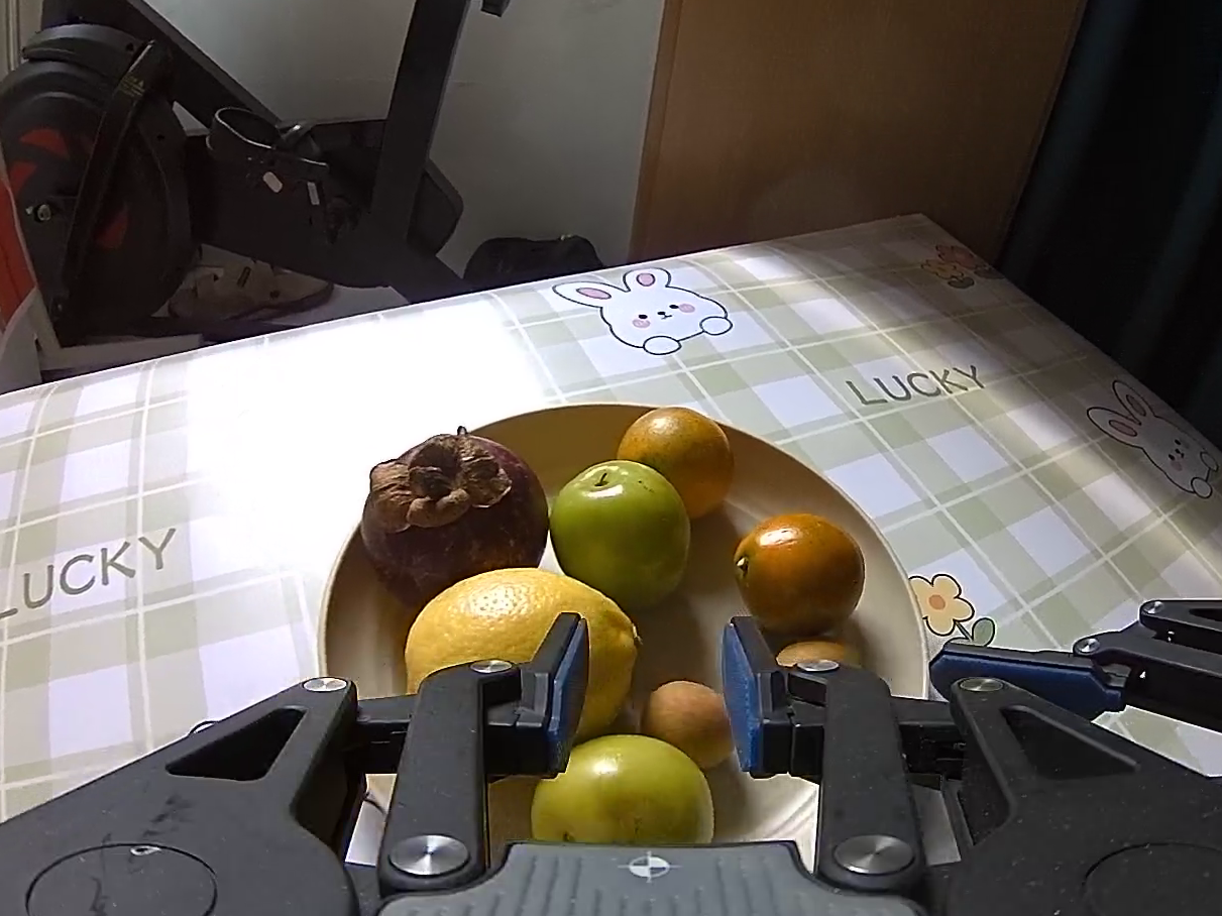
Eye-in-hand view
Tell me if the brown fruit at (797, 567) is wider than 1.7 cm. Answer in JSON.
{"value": true}

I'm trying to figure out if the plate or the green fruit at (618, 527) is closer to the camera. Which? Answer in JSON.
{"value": "green fruit"}

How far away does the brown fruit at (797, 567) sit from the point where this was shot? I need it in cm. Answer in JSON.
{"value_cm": 22.6}

